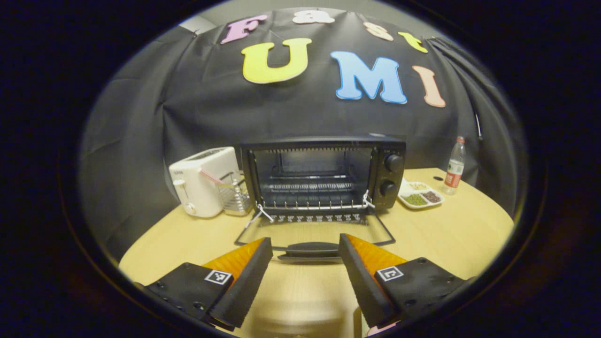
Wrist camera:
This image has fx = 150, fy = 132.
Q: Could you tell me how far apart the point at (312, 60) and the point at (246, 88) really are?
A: Roughly 32.6 cm.
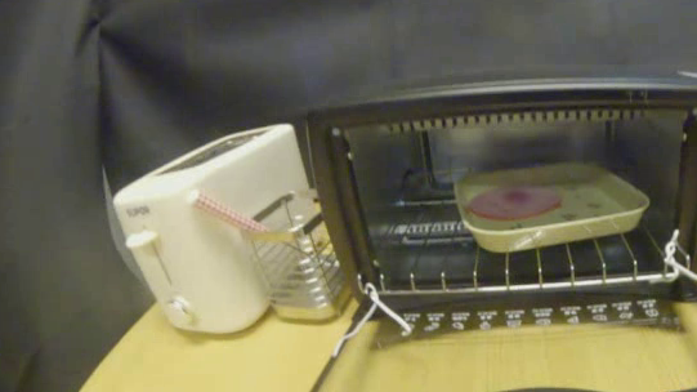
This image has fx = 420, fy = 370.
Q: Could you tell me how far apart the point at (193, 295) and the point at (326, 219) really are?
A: Roughly 17.7 cm.
